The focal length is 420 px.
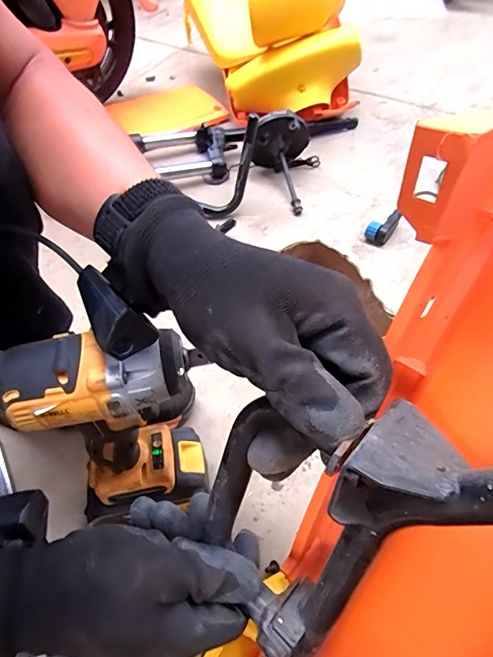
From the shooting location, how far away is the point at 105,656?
20.5 centimetres

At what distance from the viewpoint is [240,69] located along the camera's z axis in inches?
37.79

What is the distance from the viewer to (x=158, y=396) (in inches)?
11.14

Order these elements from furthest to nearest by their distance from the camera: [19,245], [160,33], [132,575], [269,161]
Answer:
1. [160,33]
2. [269,161]
3. [19,245]
4. [132,575]

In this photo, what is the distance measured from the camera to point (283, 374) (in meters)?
0.174

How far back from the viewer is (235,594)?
9.09 inches

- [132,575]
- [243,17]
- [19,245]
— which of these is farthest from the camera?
[243,17]

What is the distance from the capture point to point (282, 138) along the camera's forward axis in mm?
822

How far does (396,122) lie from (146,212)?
0.954 meters

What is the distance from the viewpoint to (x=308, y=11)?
0.929 m

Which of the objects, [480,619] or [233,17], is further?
[233,17]

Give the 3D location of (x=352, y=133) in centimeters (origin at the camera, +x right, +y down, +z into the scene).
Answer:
(24.3, -44.6, 96.0)

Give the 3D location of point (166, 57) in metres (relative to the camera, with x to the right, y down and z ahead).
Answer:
(-0.269, -0.912, 1.413)

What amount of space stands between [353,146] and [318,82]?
15.1cm

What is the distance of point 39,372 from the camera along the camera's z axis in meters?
0.266

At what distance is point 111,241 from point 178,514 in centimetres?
17.3

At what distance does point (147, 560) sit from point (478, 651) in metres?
0.160

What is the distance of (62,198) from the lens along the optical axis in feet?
0.884

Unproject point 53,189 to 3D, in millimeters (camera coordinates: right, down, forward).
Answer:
(-126, -91, 273)

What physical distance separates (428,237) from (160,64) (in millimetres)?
1530

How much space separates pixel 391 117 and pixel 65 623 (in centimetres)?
111.9

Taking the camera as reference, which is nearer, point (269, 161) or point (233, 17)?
point (269, 161)

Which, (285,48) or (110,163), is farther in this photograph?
(285,48)
